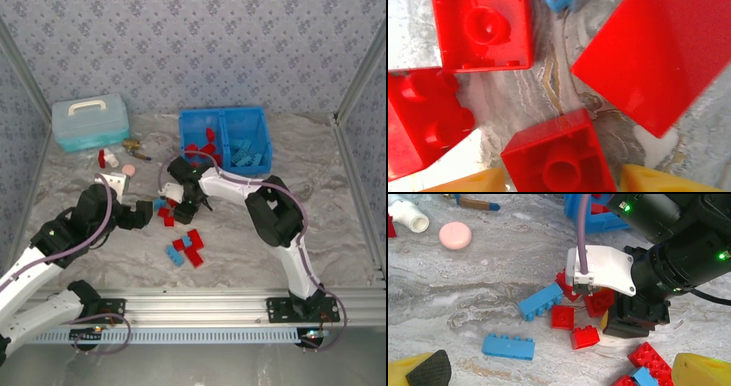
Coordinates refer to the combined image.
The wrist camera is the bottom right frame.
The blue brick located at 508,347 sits 20.5cm from the gripper's fingertips.
